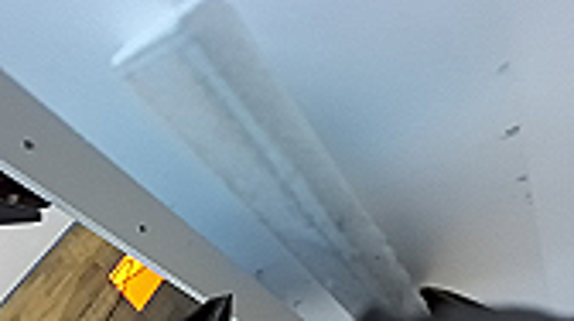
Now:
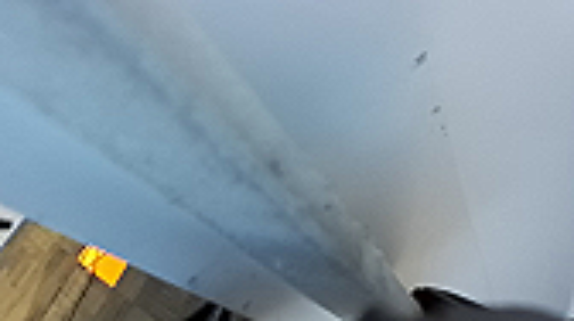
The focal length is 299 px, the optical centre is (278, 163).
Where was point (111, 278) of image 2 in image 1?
[139, 301]
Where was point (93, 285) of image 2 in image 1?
[121, 306]
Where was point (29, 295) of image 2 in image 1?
[60, 306]
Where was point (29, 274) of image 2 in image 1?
[63, 285]
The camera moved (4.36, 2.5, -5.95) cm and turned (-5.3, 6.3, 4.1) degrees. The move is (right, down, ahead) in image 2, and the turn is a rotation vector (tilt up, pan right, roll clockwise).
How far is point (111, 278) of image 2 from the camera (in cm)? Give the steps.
Same point in image 1: (139, 301)
Lens distortion: small
With the camera's turn undone = (139, 301) rotated by (5.3, -6.3, -4.1) degrees = (113, 286)
Disparity in y = 286 − 278 = 8 px, too small to triangulate
Depth by eye ≈ 177.1 cm
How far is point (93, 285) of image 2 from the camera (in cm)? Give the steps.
Same point in image 1: (121, 306)
Lens distortion: small
With the camera's turn undone = (121, 306) rotated by (5.3, -6.3, -4.1) degrees = (94, 293)
Disparity in y = 293 − 285 = 8 px, too small to triangulate
Depth by eye ≈ 182.8 cm
